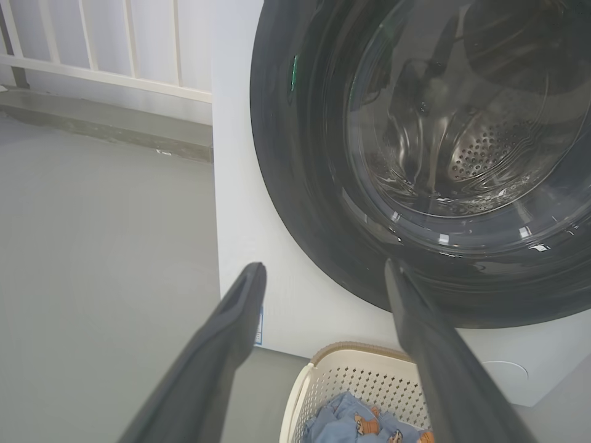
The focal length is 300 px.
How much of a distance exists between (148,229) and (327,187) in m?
0.686

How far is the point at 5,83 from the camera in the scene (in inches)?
54.57

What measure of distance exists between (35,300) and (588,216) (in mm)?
908

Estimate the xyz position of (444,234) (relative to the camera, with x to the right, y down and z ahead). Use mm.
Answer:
(190, 18, 371)

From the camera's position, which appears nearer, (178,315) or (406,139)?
(406,139)

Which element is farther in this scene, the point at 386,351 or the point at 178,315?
the point at 178,315

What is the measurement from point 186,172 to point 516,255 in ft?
3.524

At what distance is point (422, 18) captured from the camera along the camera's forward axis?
25.7cm

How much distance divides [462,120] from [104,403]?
63.3cm

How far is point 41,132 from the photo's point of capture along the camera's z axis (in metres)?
1.327

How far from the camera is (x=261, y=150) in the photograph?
32.2 cm

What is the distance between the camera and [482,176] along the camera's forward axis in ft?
1.126

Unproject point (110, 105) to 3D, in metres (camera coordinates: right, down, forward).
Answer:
(-0.793, -0.500, 1.375)

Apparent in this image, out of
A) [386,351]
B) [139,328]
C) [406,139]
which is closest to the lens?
[406,139]

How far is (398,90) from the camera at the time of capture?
307 mm

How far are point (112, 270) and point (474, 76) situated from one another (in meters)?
0.779

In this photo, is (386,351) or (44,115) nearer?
(386,351)

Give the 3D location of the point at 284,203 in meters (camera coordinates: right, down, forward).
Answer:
(-0.012, -0.019, 0.347)

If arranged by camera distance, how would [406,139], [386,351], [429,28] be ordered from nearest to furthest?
[429,28]
[406,139]
[386,351]

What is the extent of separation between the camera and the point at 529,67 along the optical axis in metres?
0.269

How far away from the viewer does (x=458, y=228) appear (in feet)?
1.209

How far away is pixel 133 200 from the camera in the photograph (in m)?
0.983

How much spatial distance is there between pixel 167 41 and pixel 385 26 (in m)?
1.082
